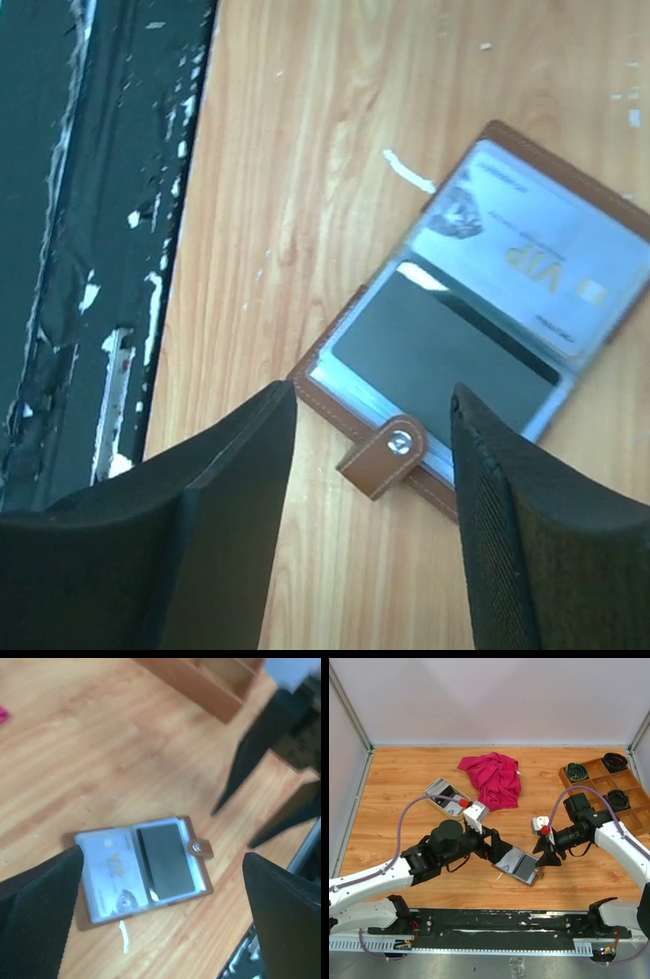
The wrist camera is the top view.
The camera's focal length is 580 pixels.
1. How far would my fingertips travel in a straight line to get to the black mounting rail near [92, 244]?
21.0cm
